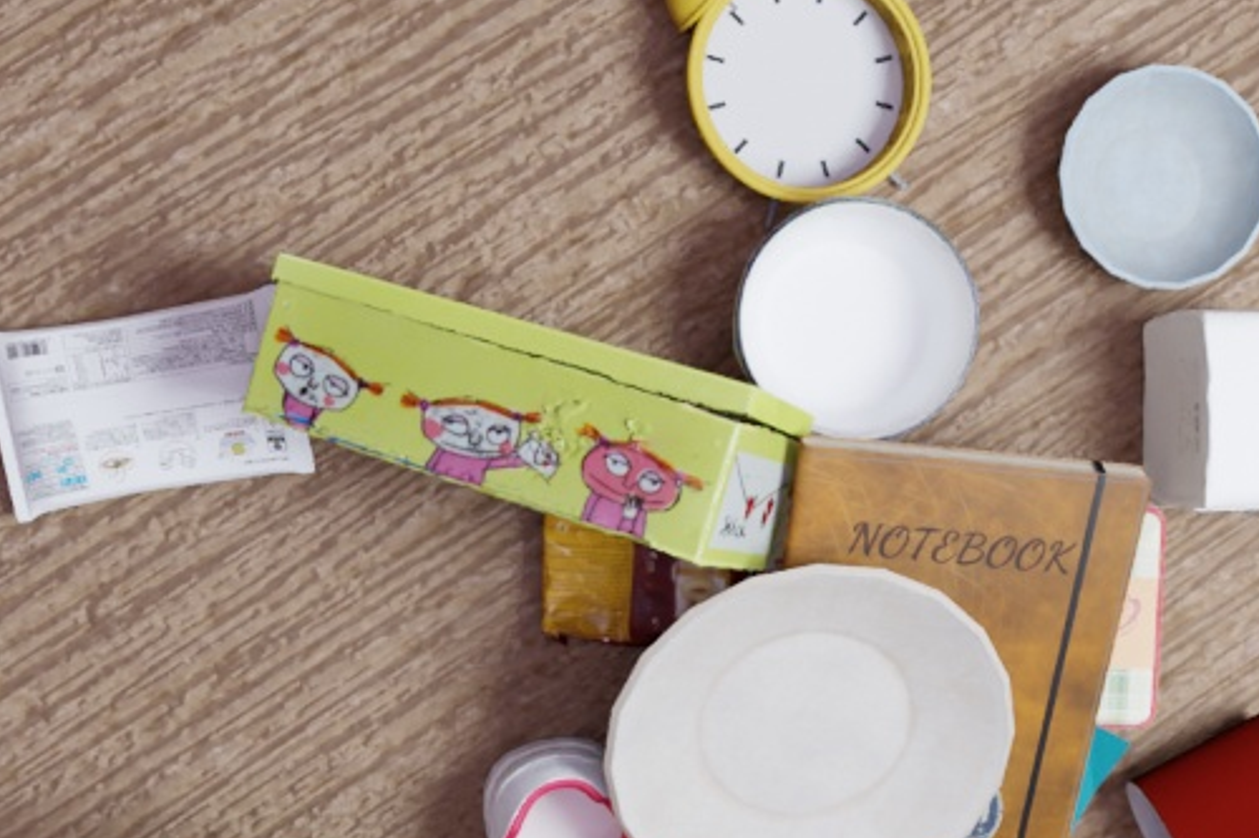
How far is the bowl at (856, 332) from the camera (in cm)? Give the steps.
Edge pixels: (733, 319), (977, 319)
True size ~ 11.6 cm
Apparent size = 977 - 733 = 244 px
Focal length ~ 2310 px
Depth = focal length * true size / apparent size = 2310 * 11.6 / 244 = 109.8 cm
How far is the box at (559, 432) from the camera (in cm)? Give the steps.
Edge pixels: (260, 341), (787, 497)
True size ~ 24.2 cm
Apparent size = sqrt((787 - 260)**2 + (497 - 341)**2) = 550 px
Depth = focal length * true size / apparent size = 2310 * 24.2 / 550 = 101.6 cm
